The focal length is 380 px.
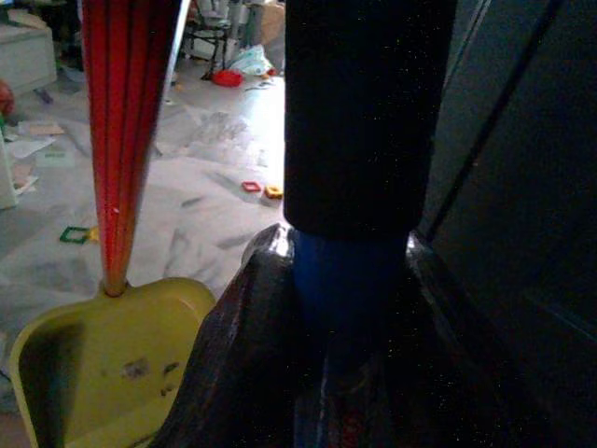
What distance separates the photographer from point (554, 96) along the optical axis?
0.373 metres

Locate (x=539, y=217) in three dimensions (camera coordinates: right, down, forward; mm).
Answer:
(260, -4, 407)

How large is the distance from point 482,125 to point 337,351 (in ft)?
1.386

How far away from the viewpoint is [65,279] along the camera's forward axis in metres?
1.062

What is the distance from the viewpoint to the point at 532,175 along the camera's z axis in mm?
403

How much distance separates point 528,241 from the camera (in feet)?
1.380

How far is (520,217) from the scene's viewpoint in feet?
1.384

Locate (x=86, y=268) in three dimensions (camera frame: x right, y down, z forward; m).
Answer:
(-0.619, 0.139, 1.112)

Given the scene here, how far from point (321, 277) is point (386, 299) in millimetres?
13

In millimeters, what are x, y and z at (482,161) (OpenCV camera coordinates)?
(213, -68, 436)

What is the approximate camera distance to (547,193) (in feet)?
1.301

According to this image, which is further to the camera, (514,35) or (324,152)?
(514,35)

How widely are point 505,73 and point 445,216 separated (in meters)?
0.176

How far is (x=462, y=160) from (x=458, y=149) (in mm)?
13

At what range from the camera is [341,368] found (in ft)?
0.234

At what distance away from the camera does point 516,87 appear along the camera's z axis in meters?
0.394

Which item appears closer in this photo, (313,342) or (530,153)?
(313,342)

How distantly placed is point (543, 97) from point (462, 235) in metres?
0.176

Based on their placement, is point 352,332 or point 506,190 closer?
point 352,332

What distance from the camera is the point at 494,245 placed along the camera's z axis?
0.448 m

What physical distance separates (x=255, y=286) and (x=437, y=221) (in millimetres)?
467
